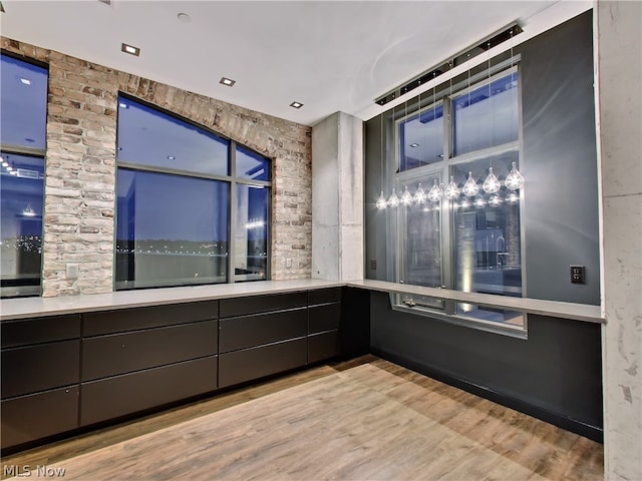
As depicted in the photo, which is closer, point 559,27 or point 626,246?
point 626,246

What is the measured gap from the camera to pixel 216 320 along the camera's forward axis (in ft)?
9.52

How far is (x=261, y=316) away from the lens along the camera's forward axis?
317 centimetres

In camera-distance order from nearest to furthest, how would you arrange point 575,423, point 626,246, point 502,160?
1. point 626,246
2. point 575,423
3. point 502,160

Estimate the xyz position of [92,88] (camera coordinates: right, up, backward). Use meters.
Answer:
(-2.20, 1.47, -2.97)

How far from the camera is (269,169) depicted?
14.2ft

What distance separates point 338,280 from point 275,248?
3.18ft

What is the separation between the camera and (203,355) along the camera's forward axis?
2.82 m

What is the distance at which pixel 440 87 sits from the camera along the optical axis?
3.41 metres

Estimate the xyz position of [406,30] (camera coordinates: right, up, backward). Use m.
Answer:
(0.69, 1.70, -2.49)

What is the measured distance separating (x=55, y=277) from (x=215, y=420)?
191 cm

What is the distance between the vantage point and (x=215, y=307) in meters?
2.90

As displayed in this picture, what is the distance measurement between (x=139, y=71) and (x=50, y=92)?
79 centimetres

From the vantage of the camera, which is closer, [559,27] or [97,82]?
[559,27]

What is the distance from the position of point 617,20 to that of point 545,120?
833 millimetres

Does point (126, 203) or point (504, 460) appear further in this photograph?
point (126, 203)

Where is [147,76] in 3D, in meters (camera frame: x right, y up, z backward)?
(-1.79, 1.70, -3.18)

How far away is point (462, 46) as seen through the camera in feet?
8.87

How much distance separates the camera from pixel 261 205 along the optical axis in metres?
4.30

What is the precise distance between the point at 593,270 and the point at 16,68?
512cm

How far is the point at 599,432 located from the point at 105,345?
3.73m

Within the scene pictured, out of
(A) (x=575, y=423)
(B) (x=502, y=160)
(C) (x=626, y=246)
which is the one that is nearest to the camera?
(C) (x=626, y=246)

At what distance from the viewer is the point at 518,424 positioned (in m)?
2.47
